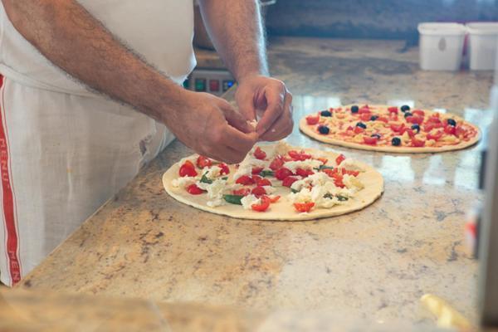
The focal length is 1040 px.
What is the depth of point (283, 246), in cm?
141.9
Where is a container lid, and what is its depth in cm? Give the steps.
Pixel: (441, 29)
Endpoints: (418, 28), (465, 30)
Size in pixels = √((465 - 418)² + (30 - 28)²) = 47 px
Physical size ≈ 10.6 cm
Depth = focal length × physical size / size in pixels = 1040 × 10.6 / 47 = 234.6 cm
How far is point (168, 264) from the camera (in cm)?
137.1
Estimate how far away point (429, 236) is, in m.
1.45
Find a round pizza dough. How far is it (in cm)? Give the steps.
Pixel: (282, 203)
Endpoints: (173, 197), (382, 192)
Size in pixels = √((382 - 173)² + (197 - 192)²) = 209 px
Physical size ≈ 31.2 cm
Depth = focal length × physical size / size in pixels = 1040 × 31.2 / 209 = 155.3 cm
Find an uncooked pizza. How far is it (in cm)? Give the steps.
Pixel: (275, 183)
Endpoints: (163, 183), (382, 185)
Size in pixels = √((382 - 163)² + (185 - 183)²) = 219 px
Physical size ≈ 33.7 cm
Depth = focal length × physical size / size in pixels = 1040 × 33.7 / 219 = 160.0 cm
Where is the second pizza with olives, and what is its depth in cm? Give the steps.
Pixel: (389, 129)
Endpoints: (300, 123), (479, 134)
Size in pixels = √((479 - 300)² + (134 - 123)²) = 179 px
Physical size ≈ 32.1 cm
Depth = focal length × physical size / size in pixels = 1040 × 32.1 / 179 = 186.5 cm
